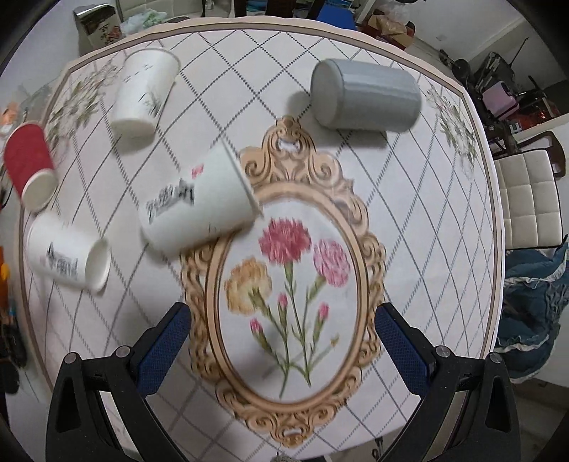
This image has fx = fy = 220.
Query: I'd like the distance from the camera to point (299, 307).
Result: About 20.4cm.
Query: What is the depth value of the floral tablecloth located at (408, 220)?
Result: About 22.9cm.
Query: What's the depth of the grey cup located at (370, 94) in this frame?
Result: About 15.1cm.
Query: Of point (346, 105) and point (371, 398), which has the smaller depth?
Result: Point (346, 105).
Query: Please report the distance between the lens and point (330, 55).
Result: About 22.2cm.
Query: Looking at this photo, what's the depth of point (421, 188)?
Result: About 23.6cm.
Query: in the picture how much farther away point (168, 246) is than point (154, 344)
Result: About 8.1cm.
Query: Distance between the grey cup located at (370, 94) and the floral tablecloth located at (408, 220) please
Result: About 15.0cm.
